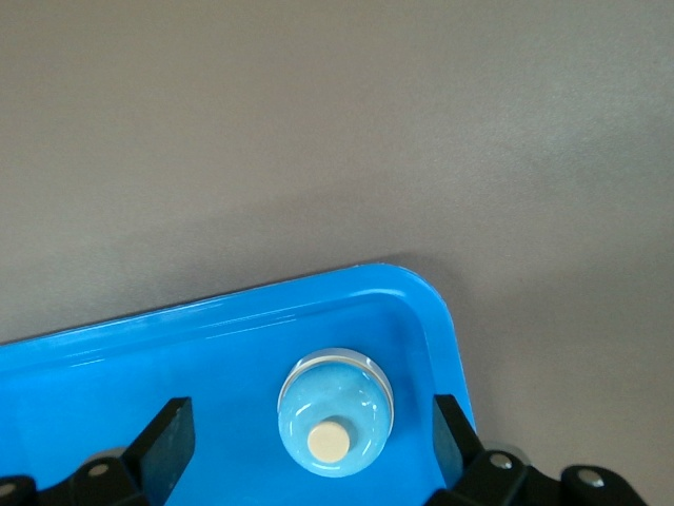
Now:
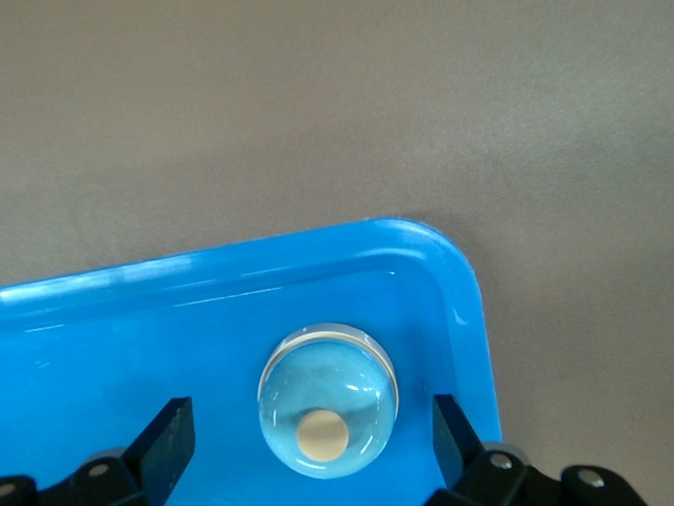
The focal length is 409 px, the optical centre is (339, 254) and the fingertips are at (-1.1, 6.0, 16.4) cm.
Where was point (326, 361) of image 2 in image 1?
[331, 380]
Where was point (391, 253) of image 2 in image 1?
[378, 292]
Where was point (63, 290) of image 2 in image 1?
[108, 332]
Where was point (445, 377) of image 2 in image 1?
[429, 390]
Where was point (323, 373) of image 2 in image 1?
[329, 390]
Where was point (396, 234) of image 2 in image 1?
[381, 277]
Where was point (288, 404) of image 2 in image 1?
[301, 416]
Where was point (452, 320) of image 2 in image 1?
[430, 345]
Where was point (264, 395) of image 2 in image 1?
[282, 409]
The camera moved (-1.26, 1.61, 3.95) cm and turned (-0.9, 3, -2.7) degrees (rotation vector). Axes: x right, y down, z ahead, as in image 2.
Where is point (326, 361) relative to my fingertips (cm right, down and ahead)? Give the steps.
Same point in image 1: (331, 380)
Lens distortion: small
Without the rotation = (331, 380) rotated by (0.9, -3, 2.7) degrees = (304, 372)
Disparity in x = 304 - 326 = -22 px
Pixels from centre = 304 - 339 = -35 px
Depth = (focal length · move right - pixels from centre · move ahead) / disparity = (409 · (-1.26) - (-35) · 3.95) / (-22) = (-515.34 - (-138.25)) / (-22) = -377.09 / (-22) = 17.1 cm
Right of the camera = (x - centre x) · depth / focal length = (326 - 339) · 17.1 / 409 = -0.5 cm
Down from the camera = (y - centre y) · depth / focal length = (361 - 254) · 17.1 / 409 = 4.5 cm
From the fingertips = (right, down, depth) - fingertips = (-0.5, 4.5, 17.1) - (-1.1, 6.0, 16.4) = (0.6, -1.5, 0.7) cm
Between the fingers? maybe
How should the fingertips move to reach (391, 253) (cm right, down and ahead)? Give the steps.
Same point in image 1: (378, 292)
Lens distortion: small
Without the rotation = (378, 292) rotated by (0.9, -3, 2.7) degrees = (355, 287)
Disparity in x = 355 - 391 = -36 px
Pixels from centre = 355 - 339 = 16 px
Depth = (focal length · move right - pixels from centre · move ahead) / disparity = (409 · (-1.26) - 16 · 3.95) / (-36) = (-515.34 - 63.2) / (-36) = -578.54 / (-36) = 16.1 cm
Right of the camera = (x - centre x) · depth / focal length = (391 - 339) · 16.1 / 409 = 2.0 cm
Down from the camera = (y - centre y) · depth / focal length = (253 - 254) · 16.1 / 409 = 0.0 cm
From the fingertips = (right, down, depth) - fingertips = (2.0, 0.0, 16.1) - (-1.1, 6.0, 16.4) = (3.1, -6.0, -0.3) cm
Between the fingers? no
